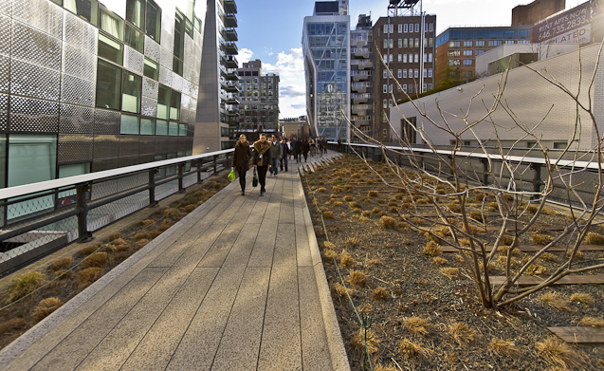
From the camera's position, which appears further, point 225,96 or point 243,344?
point 225,96

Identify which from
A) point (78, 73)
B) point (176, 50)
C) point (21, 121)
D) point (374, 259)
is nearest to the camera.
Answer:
point (374, 259)

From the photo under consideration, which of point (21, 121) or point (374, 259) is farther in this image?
point (21, 121)

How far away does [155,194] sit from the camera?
851 centimetres

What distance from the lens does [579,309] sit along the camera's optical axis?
11.1ft

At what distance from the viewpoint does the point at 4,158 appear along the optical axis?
798 cm

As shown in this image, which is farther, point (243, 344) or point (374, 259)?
point (374, 259)

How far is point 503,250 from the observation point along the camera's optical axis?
5.00 m

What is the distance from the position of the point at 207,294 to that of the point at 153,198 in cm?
523

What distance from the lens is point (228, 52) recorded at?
2773 inches

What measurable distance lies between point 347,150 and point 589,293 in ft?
103

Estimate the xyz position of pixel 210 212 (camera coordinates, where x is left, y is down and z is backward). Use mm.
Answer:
(2098, 603, -7950)

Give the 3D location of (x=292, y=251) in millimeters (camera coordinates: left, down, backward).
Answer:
(143, 969, -5158)

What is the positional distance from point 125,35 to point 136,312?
13087mm

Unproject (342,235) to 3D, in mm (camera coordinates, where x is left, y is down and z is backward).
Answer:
(-698, 865, -6105)

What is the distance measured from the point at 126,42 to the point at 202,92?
30612 mm

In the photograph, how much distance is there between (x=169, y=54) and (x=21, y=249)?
15906 millimetres

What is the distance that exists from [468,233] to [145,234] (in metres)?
5.11

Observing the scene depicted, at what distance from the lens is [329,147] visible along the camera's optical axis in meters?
53.8

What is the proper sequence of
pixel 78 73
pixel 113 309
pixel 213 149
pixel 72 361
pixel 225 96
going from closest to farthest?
1. pixel 72 361
2. pixel 113 309
3. pixel 78 73
4. pixel 213 149
5. pixel 225 96

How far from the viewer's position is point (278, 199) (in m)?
9.65

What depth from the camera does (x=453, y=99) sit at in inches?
1087

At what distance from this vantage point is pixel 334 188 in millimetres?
11096
